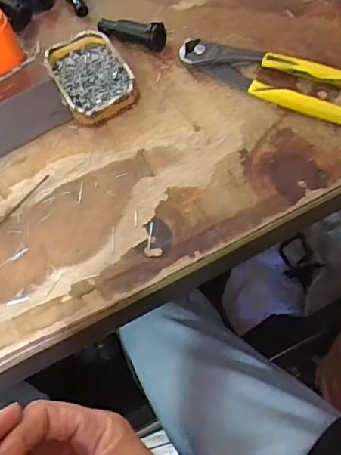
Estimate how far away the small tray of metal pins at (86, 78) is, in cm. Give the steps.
Endpoints: (74, 37), (113, 117)
Real size ≈ 7.9 cm
Apparent size = √((113 - 74)² + (117 - 37)²) = 89 px
Focal length ≈ 520 px
Depth = focal length · real size / apparent size = 520 · 7.9 / 89 = 46.2 cm
